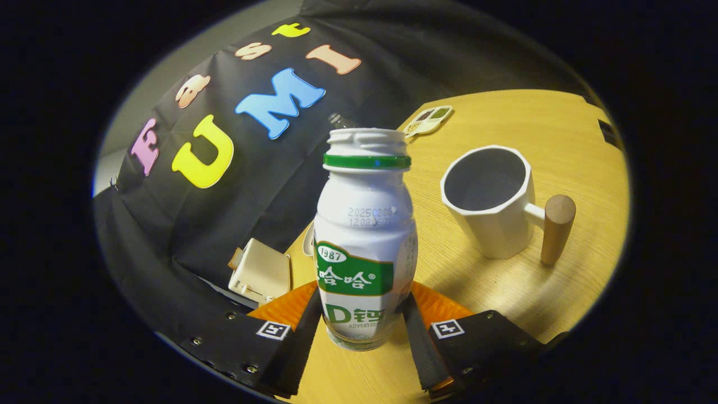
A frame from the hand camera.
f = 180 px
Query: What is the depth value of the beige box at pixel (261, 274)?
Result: 37.3cm.
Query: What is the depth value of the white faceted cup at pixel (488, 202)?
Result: 16.9cm.
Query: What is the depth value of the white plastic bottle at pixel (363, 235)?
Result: 7.6cm.
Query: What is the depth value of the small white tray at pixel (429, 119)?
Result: 50.6cm.
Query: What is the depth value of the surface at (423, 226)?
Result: 28.6cm.
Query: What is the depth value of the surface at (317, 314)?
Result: 10.1cm.
